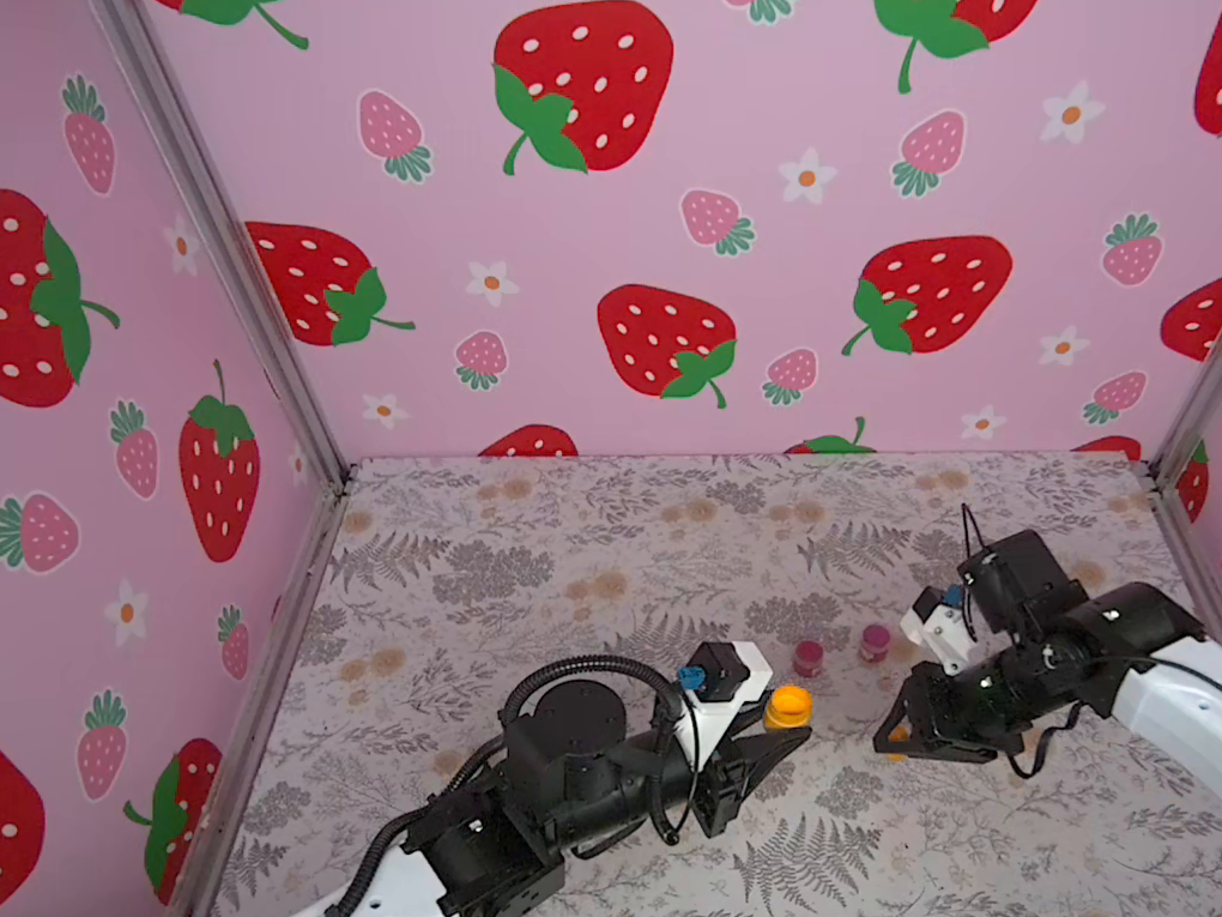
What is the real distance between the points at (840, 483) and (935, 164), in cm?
43.2
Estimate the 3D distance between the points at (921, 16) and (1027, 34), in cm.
10.6
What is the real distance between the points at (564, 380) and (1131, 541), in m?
0.782
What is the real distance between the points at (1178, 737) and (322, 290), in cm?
100.9
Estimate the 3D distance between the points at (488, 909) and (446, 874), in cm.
3.3
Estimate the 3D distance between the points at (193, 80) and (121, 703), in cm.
60.9
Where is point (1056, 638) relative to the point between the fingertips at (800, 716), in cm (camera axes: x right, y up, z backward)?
15.6, 6.9, 9.8
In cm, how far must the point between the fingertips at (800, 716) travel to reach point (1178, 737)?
25.6
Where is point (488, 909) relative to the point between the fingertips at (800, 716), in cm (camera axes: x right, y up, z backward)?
-20.4, -9.0, 14.2
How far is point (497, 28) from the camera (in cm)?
84.9
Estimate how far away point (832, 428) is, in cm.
122.9
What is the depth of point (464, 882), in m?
0.524
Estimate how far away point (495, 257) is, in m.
1.029
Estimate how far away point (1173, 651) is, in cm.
54.0
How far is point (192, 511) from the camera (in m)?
0.937
